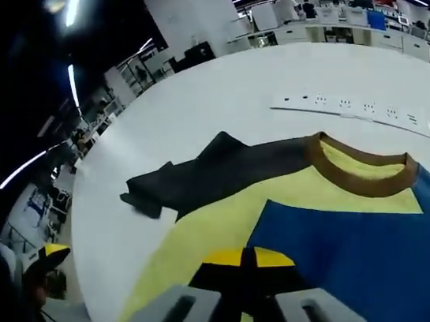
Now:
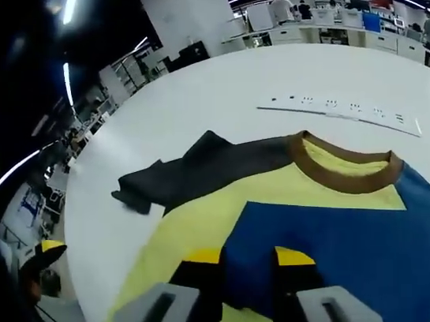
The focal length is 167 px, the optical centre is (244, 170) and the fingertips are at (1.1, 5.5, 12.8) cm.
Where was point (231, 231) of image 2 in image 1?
[250, 235]
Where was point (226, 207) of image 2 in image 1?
[244, 211]
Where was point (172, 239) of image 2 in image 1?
[186, 244]
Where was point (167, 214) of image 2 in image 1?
[181, 218]
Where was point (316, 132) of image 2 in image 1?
[332, 133]
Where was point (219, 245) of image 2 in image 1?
[239, 248]
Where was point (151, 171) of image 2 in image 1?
[162, 174]
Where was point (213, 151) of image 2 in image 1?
[227, 153]
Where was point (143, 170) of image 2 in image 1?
[153, 173]
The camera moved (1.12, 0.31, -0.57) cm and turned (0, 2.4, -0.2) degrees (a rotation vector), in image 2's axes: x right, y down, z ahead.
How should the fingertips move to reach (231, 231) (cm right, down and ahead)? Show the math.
Same point in image 1: (250, 235)
Lens distortion: small
Corrected for the turn = (250, 235) rotated by (0, -2.4, 0.2) degrees = (243, 235)
Shift in x = 243 - 231 = 12 px
Pixels from centre = 243 - 244 = -1 px
Depth = (focal length * move right - pixels from centre * move ahead) / shift = (167 * 1.12 - (-1) * (-0.57)) / 12 = (187.04 - 0.57) / 12 = 186.47 / 12 = 15.5 cm
Right of the camera ~ -1.3 cm
Down from the camera ~ 5.9 cm
Offset = (right, down, depth) - fingertips = (-1.3, 5.9, 15.5) - (1.1, 5.5, 12.8) = (-2.4, 0.4, 2.7) cm
Would closing now pinch that exact spot? no
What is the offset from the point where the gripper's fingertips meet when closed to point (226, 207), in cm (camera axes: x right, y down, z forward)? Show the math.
Same point in image 1: (244, 211)
Lens distortion: small
Corrected for the turn = (244, 211) rotated by (0, -2.4, 0.2) degrees = (237, 211)
Shift in x = 237 - 226 = 11 px
Pixels from centre = 237 - 244 = -7 px
Depth = (focal length * move right - pixels from centre * move ahead) / shift = (167 * 1.12 - (-7) * (-0.57)) / 11 = (187.04 - 3.99) / 11 = 183.05 / 11 = 16.6 cm
Right of the camera = (x - centre x) * depth / focal length = (226 - 244) * 16.6 / 167 = -1.8 cm
Down from the camera = (y - centre y) * depth / focal length = (207 - 170) * 16.6 / 167 = 3.7 cm
Offset = (right, down, depth) - fingertips = (-1.8, 3.7, 16.6) - (1.1, 5.5, 12.8) = (-2.9, -1.8, 3.8) cm
Would closing now pinch that exact spot? no
